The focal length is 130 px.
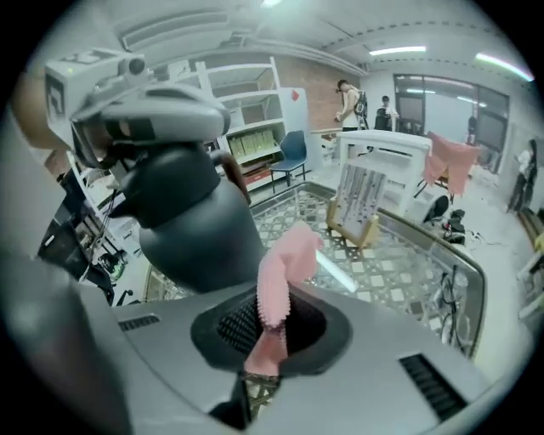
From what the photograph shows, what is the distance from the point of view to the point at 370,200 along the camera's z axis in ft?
0.607

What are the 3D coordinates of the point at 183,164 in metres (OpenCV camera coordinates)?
(-0.065, -0.038, 0.074)

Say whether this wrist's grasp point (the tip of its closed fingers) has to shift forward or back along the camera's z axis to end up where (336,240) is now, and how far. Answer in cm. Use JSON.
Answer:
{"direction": "forward", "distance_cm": 15.0}

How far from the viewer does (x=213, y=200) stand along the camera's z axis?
10.4cm

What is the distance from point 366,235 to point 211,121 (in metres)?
0.261

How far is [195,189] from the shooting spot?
90 mm

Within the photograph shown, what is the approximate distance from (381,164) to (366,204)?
0.868 m

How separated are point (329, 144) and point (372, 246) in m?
2.636

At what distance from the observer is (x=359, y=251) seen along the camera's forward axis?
22.0cm

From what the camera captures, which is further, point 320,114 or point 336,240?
point 320,114

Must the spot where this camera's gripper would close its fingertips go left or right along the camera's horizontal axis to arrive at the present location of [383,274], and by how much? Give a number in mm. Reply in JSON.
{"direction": "right", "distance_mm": 195}

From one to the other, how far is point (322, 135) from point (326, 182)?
113.1cm

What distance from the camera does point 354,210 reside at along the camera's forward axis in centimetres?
21.6

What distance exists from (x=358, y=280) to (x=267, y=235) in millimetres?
219

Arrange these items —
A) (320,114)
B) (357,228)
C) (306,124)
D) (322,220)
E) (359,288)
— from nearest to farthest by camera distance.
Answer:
1. (359,288)
2. (357,228)
3. (322,220)
4. (306,124)
5. (320,114)

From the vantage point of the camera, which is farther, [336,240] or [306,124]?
[306,124]

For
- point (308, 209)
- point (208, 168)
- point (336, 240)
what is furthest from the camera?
point (308, 209)

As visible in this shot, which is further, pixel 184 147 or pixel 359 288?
pixel 359 288

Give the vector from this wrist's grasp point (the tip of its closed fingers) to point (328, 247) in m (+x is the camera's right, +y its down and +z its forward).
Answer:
(0.115, 0.008, 0.141)

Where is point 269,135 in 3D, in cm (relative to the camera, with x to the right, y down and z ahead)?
(-11.3, -134.6, 187.3)

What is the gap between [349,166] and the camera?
8.00 inches

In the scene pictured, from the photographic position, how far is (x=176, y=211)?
8.5 cm

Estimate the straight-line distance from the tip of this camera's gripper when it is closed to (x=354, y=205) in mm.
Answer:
203

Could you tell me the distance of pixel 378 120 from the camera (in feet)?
5.645

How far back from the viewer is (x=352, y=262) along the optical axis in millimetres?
208

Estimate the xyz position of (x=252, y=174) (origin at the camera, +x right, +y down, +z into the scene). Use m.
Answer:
(-0.395, -0.714, 2.026)

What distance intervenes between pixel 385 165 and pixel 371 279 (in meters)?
0.926
